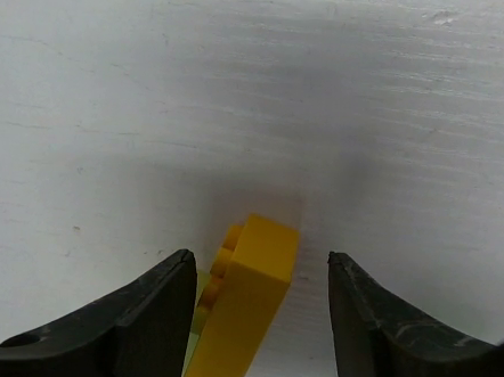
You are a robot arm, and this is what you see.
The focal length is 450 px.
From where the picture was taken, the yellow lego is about 5.5 inches away.
